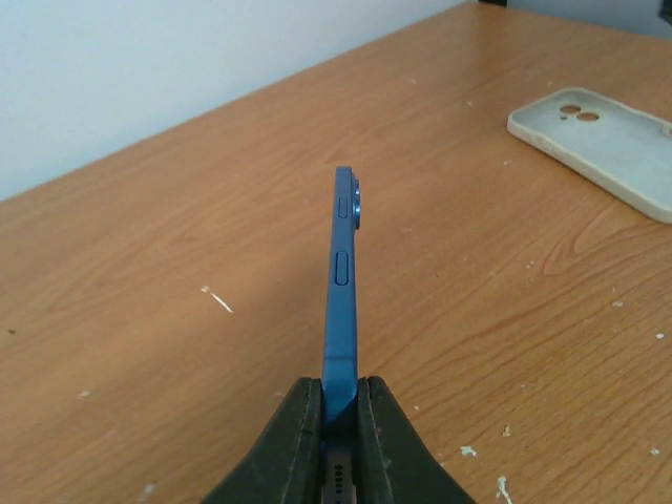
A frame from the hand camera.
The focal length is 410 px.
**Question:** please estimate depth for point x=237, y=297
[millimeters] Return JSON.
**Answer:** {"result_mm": 267}

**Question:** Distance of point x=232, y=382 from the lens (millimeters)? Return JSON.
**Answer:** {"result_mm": 226}

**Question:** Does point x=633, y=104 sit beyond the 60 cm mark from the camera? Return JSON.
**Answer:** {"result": false}

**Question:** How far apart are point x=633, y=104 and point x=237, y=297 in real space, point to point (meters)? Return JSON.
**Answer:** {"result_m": 0.351}

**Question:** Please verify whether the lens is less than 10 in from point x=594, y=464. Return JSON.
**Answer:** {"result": true}

